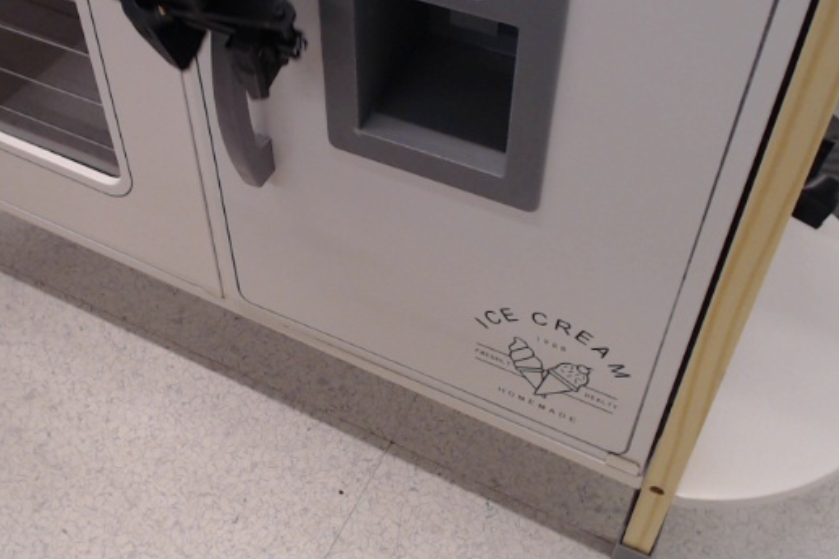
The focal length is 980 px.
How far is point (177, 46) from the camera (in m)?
0.475
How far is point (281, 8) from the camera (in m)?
0.411
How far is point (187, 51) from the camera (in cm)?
48.5
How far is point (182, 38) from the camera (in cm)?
47.6
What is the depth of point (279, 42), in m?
0.426
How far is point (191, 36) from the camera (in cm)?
48.4
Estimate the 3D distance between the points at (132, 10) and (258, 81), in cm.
6.5
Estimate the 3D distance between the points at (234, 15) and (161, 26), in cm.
5.7
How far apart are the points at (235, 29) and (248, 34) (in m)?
0.010
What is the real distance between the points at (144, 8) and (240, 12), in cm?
5.7
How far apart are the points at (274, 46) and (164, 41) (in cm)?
6.4
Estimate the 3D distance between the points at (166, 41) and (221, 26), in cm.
4.1
